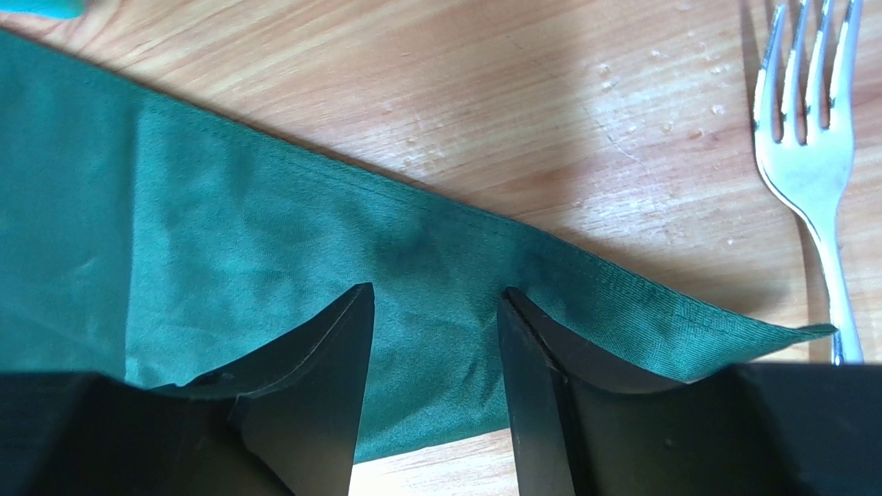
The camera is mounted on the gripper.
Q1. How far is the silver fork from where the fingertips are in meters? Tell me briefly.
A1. The gap is 0.115 meters.

